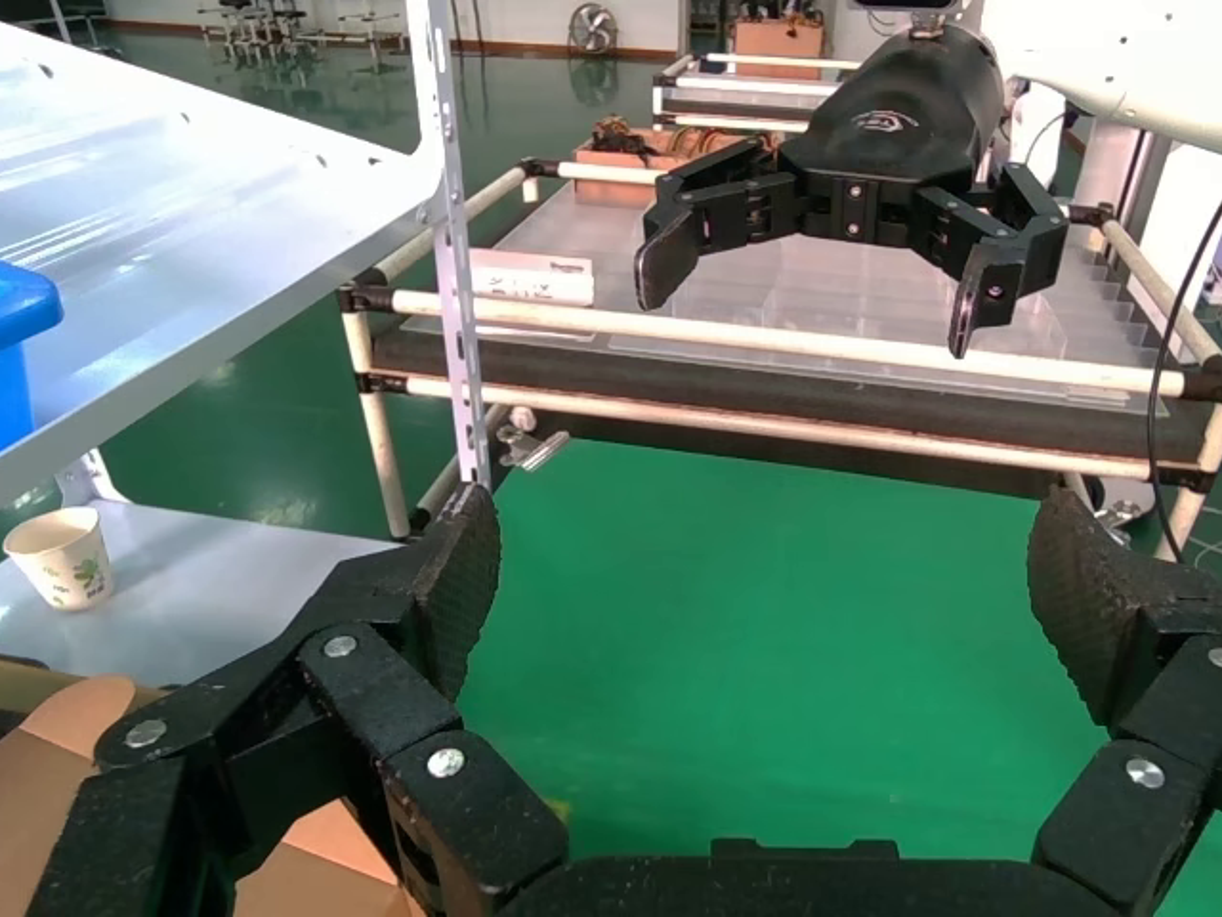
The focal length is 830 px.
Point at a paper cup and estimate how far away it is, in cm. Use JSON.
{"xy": [56, 549], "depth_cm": 76.0}
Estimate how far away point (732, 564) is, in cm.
69.7
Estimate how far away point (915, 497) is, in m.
0.789
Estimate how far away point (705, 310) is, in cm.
111.0
